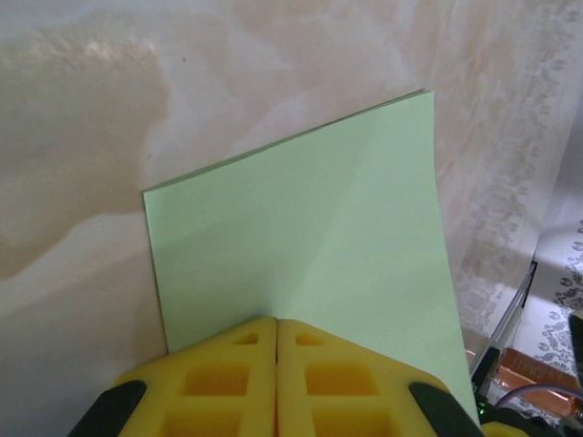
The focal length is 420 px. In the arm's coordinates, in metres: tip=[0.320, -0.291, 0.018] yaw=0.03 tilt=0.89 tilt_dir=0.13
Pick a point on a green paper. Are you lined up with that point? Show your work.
Green paper: pixel (314, 229)
Where the gripper would land if lowered vertically: (266, 332)
Error right in the image ≈ 0.016 m
Error up in the image ≈ 0.022 m
Image right, in the arm's axes = (cos(yaw), sin(yaw)) = (cos(0.03), sin(0.03)) = (1.000, 0.030)
Image up, in the arm's axes = (-sin(yaw), cos(yaw)) = (-0.030, 1.000)
Move = error right · image right + error up · image up = 0.016 · (1.000, 0.030) + 0.022 · (-0.030, 1.000) = (0.015, 0.022) m
Goal = tip + move = (0.320, -0.291) + (0.015, 0.022) = (0.335, -0.269) m
Length of the move = √(0.015² + 0.022²) = 0.027 m
Lined up (within 0.02 m)? 0.027 ≥ 0.02, so no
